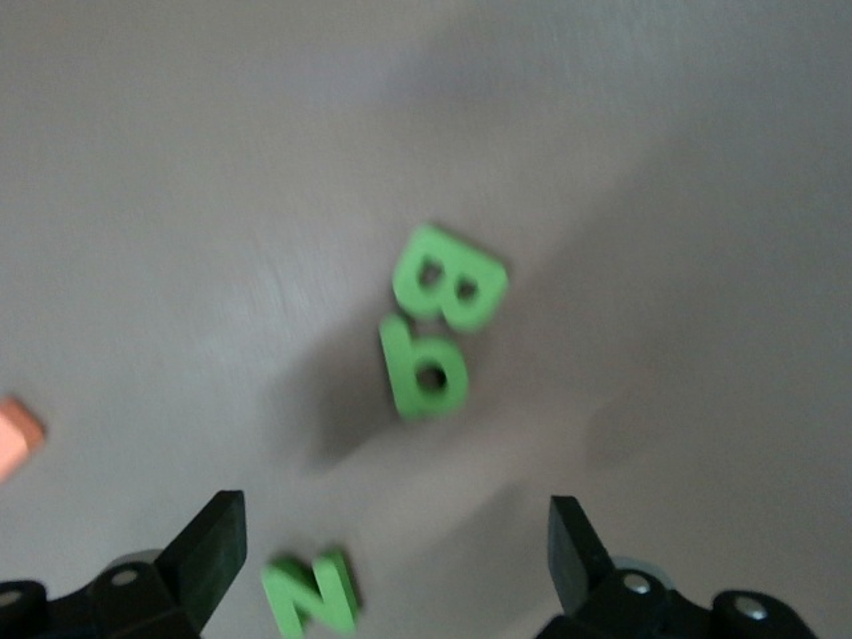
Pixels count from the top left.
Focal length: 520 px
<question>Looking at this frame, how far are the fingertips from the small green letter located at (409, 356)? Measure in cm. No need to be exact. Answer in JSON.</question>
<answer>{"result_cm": 5}</answer>
